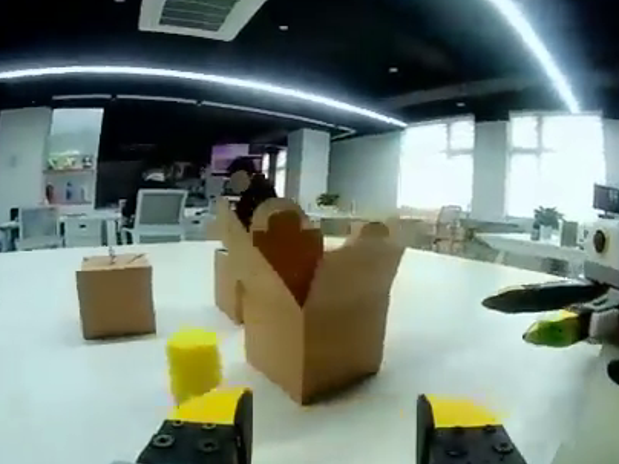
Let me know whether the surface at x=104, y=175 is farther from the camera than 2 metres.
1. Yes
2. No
1.

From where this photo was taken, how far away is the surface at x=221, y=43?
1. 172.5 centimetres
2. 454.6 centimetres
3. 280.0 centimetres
3.

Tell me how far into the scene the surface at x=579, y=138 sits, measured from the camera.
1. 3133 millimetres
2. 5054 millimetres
1.

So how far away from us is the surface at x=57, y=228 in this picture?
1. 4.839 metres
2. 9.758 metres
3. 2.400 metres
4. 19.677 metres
3.

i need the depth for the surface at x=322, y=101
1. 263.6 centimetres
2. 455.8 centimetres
2.

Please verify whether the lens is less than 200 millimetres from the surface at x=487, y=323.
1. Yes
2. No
2.

